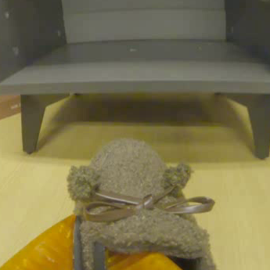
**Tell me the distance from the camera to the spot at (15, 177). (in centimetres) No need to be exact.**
31

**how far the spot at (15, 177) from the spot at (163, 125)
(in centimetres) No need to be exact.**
26

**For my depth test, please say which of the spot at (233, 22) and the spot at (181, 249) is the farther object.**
spot at (233, 22)

